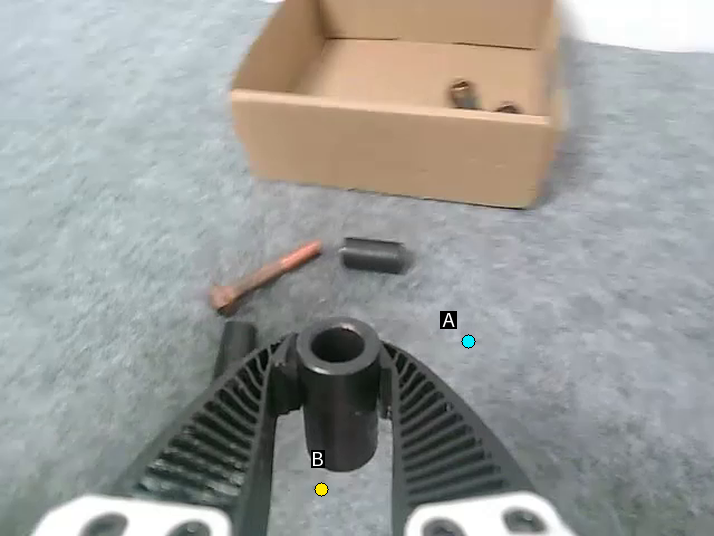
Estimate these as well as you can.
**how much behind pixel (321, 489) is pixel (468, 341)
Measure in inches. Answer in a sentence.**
The camera's distance to pixel (468, 341) is greater than its distance to pixel (321, 489) by 1.5 inches.

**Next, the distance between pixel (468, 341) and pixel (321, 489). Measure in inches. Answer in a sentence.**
Pixel (468, 341) and pixel (321, 489) sit about 4.0 inches from each other.

